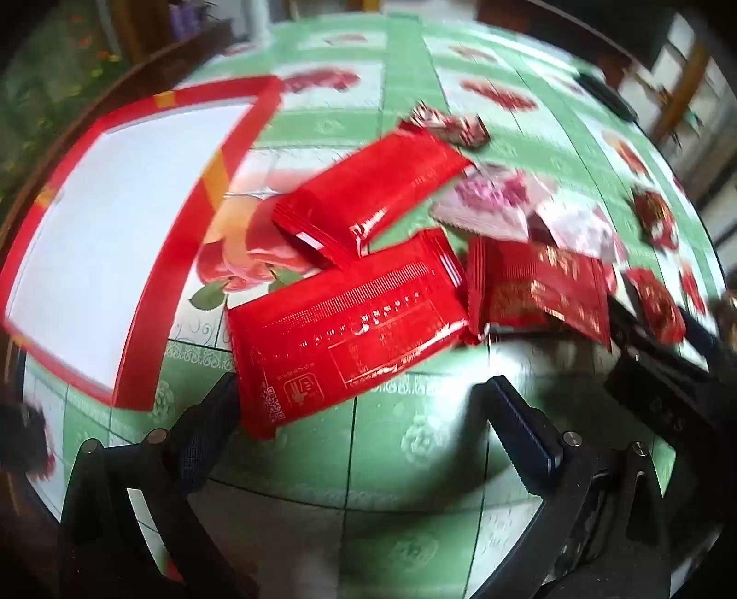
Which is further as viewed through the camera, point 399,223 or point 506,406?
point 399,223

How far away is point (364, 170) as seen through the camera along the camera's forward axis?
5.52 inches

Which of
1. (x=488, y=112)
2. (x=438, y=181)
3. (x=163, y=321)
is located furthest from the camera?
(x=488, y=112)

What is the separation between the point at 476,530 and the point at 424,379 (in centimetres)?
7.5

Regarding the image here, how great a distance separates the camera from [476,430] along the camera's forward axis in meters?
0.104

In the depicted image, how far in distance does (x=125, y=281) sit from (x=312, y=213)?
121mm

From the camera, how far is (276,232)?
5.62 inches

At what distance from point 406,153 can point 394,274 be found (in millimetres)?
80

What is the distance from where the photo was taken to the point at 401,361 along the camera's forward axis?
0.102 m

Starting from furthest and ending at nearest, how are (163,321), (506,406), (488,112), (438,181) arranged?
(488,112), (438,181), (163,321), (506,406)

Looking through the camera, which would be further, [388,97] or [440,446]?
[388,97]

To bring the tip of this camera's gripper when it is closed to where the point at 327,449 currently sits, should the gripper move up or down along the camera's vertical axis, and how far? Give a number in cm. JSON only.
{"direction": "down", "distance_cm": 2.4}

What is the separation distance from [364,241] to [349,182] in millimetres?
37

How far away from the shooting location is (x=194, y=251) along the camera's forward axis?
0.134m

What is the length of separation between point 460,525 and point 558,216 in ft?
0.571

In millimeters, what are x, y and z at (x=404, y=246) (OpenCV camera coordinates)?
(17, -24, 124)

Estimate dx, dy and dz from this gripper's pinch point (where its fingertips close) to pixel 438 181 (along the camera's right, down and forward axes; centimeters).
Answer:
(4.0, -10.0, 1.0)

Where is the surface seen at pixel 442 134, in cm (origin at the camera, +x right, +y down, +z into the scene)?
(5.4, -11.6, 16.8)

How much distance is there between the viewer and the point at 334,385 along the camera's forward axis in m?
0.097

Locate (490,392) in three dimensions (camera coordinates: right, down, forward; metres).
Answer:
(0.050, 0.036, 0.101)

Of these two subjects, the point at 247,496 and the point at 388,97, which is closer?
the point at 247,496

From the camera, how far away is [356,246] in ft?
0.399

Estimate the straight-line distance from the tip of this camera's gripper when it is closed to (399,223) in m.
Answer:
0.079

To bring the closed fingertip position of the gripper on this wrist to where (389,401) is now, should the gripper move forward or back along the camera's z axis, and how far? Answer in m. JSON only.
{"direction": "back", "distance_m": 0.021}

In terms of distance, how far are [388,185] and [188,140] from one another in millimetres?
182

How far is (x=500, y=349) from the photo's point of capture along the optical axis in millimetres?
118

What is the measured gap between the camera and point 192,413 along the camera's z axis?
74mm
